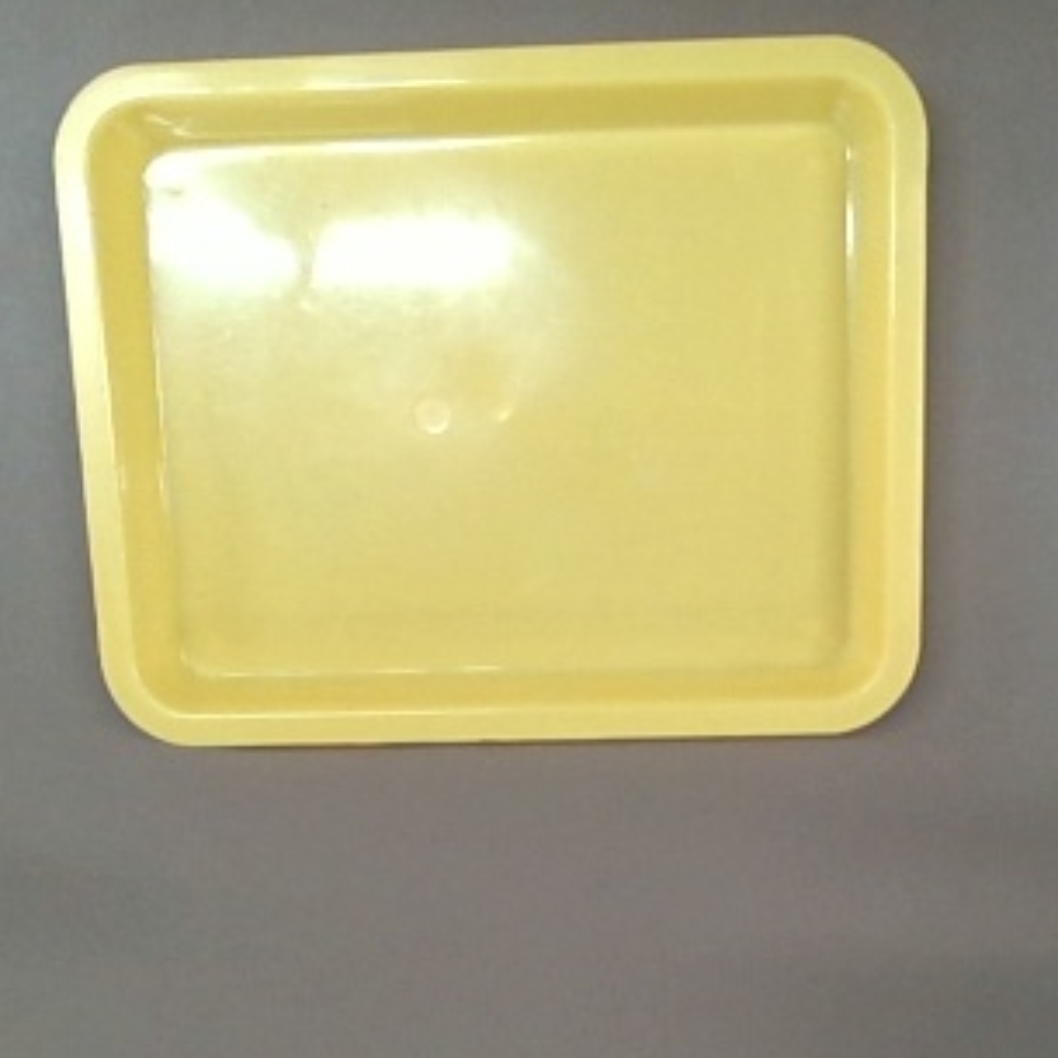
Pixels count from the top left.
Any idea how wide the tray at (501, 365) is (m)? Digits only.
0.337

